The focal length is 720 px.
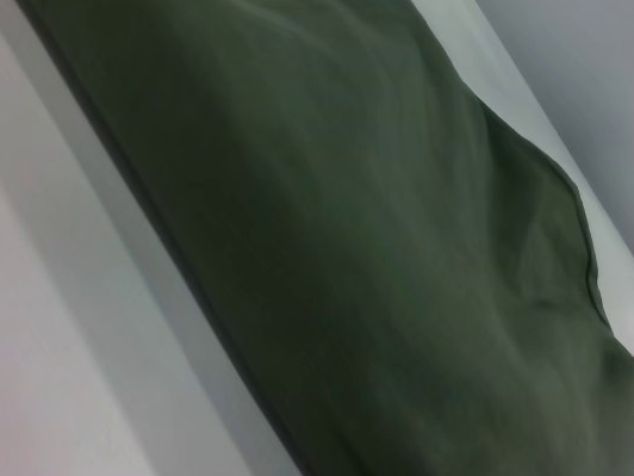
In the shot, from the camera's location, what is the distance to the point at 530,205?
35.3cm

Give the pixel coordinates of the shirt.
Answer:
[370, 230]

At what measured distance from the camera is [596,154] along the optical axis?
0.740m

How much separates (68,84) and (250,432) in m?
0.103

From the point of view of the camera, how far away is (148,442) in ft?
0.516

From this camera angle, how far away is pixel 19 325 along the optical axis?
14.6 cm

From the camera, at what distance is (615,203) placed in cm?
74.4

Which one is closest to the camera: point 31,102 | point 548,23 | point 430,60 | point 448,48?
point 31,102

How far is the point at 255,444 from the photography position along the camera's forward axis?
0.182 metres

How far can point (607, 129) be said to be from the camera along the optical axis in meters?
0.732

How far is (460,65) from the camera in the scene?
537 millimetres

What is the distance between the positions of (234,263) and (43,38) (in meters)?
0.080

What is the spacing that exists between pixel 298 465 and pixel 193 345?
0.043m

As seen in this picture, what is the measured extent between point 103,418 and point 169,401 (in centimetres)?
1.9

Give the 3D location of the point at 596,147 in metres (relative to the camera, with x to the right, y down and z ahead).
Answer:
(0.278, -0.091, 0.739)

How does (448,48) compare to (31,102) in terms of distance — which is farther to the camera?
(448,48)

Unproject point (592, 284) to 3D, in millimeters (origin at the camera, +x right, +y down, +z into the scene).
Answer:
(140, 24, 377)

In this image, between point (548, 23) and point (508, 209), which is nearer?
point (508, 209)
